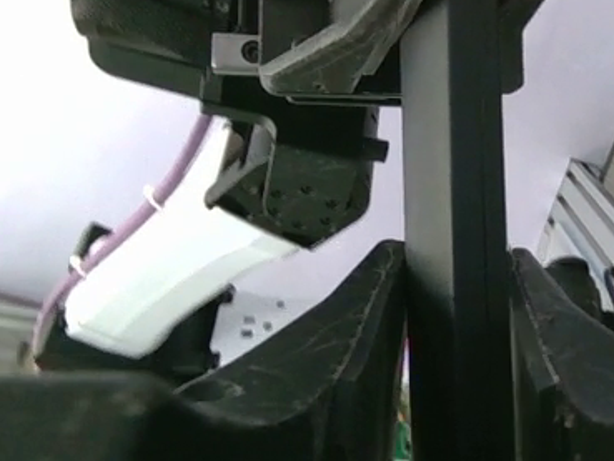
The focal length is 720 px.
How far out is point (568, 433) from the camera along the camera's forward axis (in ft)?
0.191

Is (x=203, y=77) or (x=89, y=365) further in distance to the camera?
(x=89, y=365)

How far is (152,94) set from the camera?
0.730 m

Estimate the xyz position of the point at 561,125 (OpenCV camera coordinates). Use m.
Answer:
(0.276, -0.114, 0.745)

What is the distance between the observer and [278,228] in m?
0.349

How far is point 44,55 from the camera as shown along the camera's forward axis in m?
0.725

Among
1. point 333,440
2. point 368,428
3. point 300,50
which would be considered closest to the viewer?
point 333,440

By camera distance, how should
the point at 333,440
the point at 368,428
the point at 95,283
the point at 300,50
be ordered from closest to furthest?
1. the point at 333,440
2. the point at 368,428
3. the point at 300,50
4. the point at 95,283

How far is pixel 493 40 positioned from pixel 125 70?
0.217 m

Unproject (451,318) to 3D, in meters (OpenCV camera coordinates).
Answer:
(0.022, 0.013, 0.106)

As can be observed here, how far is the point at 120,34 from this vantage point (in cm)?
26.8

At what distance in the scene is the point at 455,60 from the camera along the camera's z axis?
4.20 inches

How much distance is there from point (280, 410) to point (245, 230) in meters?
0.290

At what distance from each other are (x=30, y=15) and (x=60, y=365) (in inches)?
14.84

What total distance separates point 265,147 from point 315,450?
25.9cm

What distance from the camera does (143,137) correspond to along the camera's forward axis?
75.7 cm

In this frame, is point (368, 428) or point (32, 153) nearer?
point (368, 428)

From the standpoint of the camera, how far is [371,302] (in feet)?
0.355

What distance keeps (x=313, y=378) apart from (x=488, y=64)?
2.18 inches

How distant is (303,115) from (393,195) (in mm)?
488

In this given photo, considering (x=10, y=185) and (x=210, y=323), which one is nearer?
(x=210, y=323)

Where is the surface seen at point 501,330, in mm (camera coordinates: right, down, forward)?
(29, 15, 105)

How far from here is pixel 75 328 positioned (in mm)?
469
